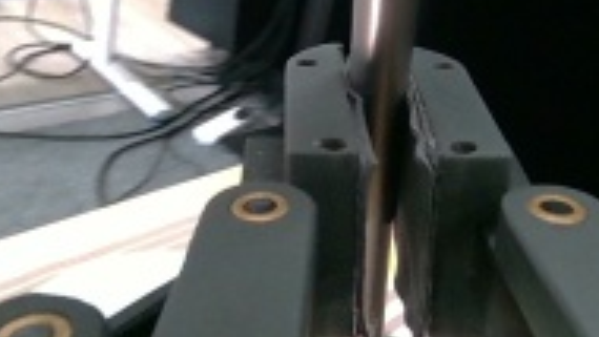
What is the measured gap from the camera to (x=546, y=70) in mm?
1427

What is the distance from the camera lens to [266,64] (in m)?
2.118

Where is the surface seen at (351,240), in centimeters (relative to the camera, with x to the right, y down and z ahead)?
(0.6, 0.9, 8.2)

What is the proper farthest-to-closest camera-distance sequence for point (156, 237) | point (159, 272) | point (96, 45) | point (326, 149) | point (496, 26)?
1. point (96, 45)
2. point (496, 26)
3. point (156, 237)
4. point (159, 272)
5. point (326, 149)

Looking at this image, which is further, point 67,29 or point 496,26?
point 67,29

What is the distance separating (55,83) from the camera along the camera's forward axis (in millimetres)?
2113

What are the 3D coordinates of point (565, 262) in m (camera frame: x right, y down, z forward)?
(0.025, 0.009, 0.065)

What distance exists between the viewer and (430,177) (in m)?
0.081

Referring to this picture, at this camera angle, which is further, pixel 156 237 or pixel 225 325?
pixel 156 237

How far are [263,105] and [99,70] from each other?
0.550 m

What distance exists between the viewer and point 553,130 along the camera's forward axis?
1.439m

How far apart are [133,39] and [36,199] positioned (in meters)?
1.039

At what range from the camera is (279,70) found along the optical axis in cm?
210.9

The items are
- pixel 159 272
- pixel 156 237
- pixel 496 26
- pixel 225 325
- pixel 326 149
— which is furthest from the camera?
pixel 496 26

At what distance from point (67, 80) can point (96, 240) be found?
1.722 m

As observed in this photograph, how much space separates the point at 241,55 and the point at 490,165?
6.817 ft

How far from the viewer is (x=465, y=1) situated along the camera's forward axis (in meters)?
1.549

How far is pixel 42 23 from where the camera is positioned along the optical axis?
8.095ft

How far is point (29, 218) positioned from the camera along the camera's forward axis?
1568mm

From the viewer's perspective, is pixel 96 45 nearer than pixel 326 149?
No

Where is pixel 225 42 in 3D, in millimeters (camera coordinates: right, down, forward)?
(-228, -393, 2108)

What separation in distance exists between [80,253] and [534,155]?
1.166m

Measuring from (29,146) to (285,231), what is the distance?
187.1 cm
